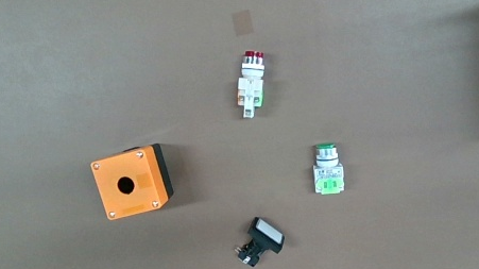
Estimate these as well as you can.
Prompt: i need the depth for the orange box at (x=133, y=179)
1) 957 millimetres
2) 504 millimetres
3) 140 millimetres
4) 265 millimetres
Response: 2

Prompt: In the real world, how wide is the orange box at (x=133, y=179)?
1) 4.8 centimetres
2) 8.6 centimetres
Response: 2

